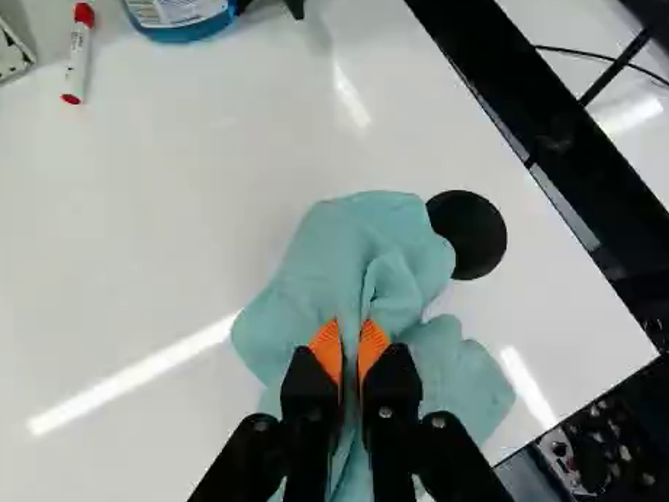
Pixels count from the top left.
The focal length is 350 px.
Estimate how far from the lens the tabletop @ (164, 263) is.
In camera coordinates, the tabletop @ (164, 263) has a depth of 334 millimetres.
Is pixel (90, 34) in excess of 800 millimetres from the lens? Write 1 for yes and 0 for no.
0
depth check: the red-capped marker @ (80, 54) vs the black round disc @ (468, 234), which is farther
Between the red-capped marker @ (80, 54) and the black round disc @ (468, 234), the one lying at greater depth is the red-capped marker.
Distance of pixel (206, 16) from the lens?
Measured from the camera, pixel (206, 16) is 377 millimetres away.
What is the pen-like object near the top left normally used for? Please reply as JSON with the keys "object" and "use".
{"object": "marker", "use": "writing or drawing"}
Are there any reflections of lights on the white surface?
Yes, several bright streaks
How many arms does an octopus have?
An octopus has eight arms.
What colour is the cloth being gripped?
Light teal
